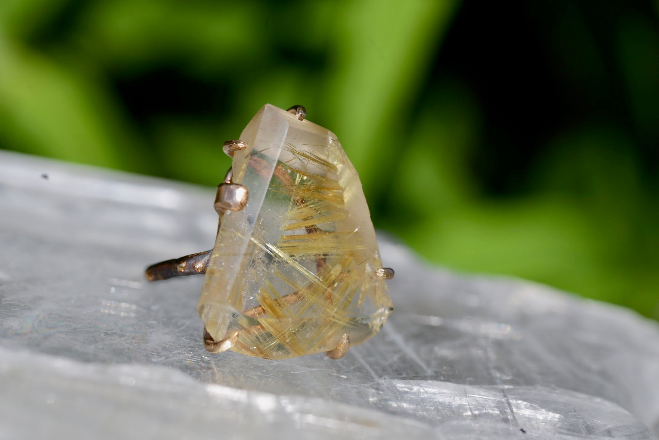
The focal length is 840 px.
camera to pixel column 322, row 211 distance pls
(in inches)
3.1 in
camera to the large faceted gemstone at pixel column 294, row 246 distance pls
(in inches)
3.0 in
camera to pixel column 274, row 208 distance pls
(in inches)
3.0 in
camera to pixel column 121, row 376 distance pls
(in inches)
2.8 in
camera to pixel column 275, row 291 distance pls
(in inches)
3.0 in
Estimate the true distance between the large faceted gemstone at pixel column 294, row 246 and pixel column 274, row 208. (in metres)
0.004 m
